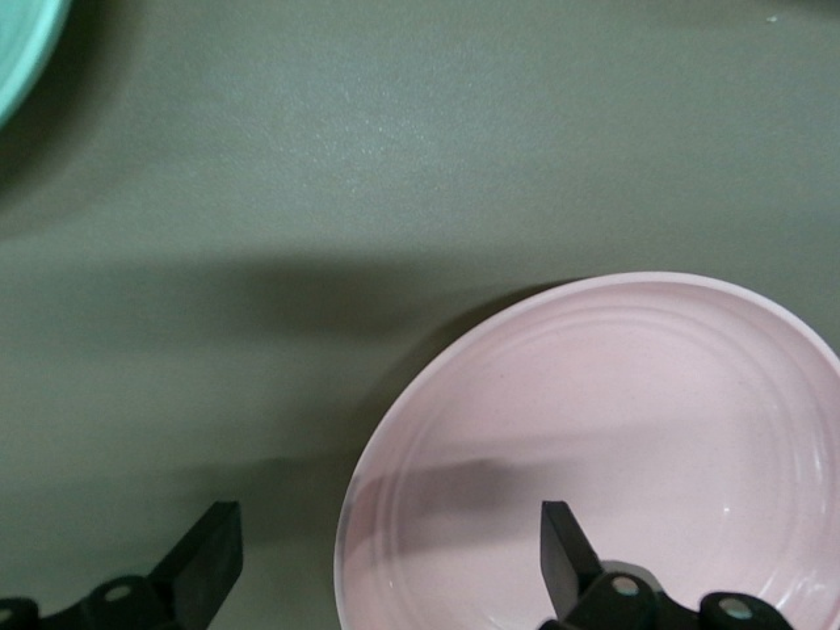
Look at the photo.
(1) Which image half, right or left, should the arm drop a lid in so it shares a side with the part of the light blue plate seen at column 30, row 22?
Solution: Left
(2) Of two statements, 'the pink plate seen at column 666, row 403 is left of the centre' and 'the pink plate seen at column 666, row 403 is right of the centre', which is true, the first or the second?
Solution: The second
